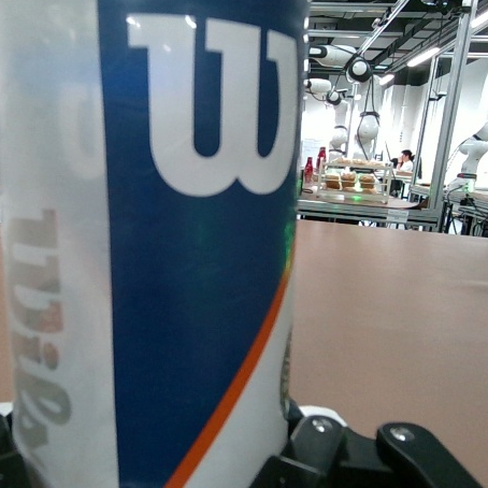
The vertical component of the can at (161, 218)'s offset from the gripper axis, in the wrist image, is 7.3 cm up.
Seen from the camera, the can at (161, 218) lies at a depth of 7.3 cm.
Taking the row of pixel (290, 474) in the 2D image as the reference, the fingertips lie above it.
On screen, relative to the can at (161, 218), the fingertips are lower.
